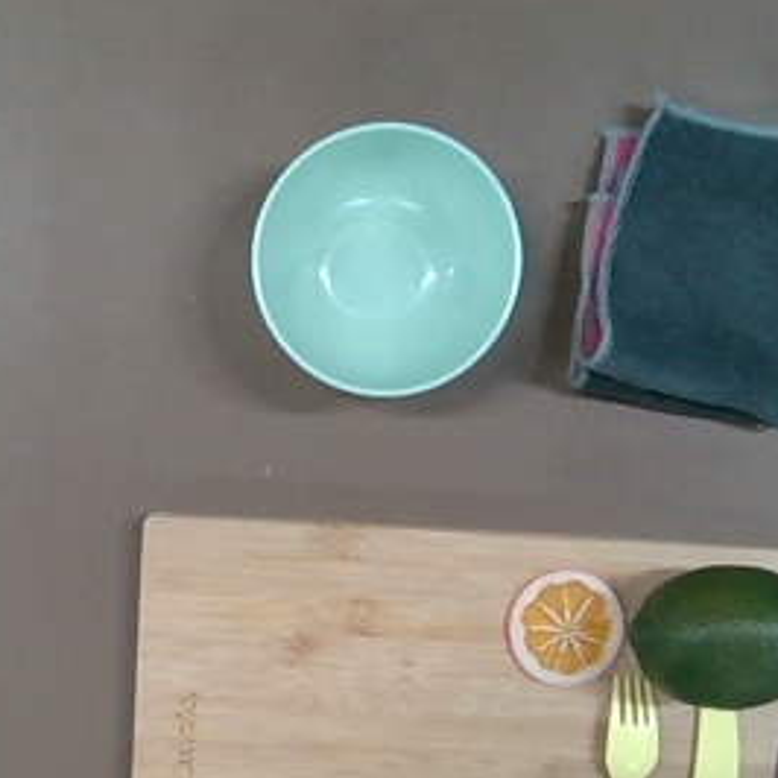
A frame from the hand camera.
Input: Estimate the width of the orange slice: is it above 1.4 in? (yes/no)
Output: Yes.
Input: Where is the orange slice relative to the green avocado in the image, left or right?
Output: Left.
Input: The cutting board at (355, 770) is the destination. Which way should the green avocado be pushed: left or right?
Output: Left.
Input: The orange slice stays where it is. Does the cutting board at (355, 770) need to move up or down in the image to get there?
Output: Up.
